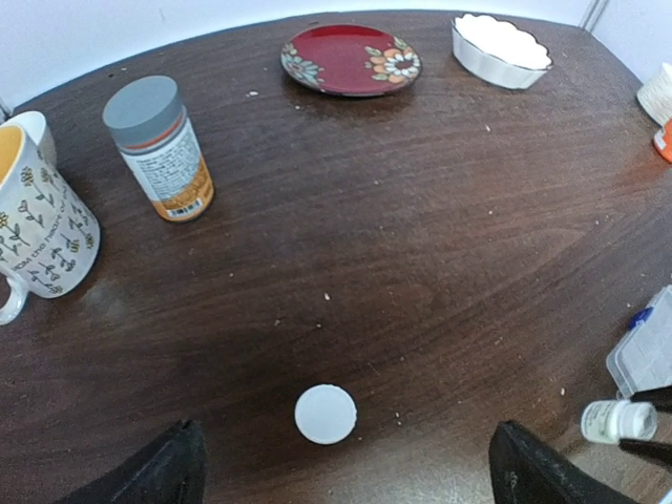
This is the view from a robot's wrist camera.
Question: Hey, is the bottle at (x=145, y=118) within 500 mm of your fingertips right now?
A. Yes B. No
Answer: A

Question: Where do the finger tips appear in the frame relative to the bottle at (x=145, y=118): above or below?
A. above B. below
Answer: B

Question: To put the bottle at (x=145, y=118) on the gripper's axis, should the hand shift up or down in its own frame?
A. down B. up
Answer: B

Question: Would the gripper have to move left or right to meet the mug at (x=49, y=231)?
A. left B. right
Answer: A

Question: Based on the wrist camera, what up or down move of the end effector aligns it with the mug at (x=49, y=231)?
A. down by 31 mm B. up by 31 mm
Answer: B

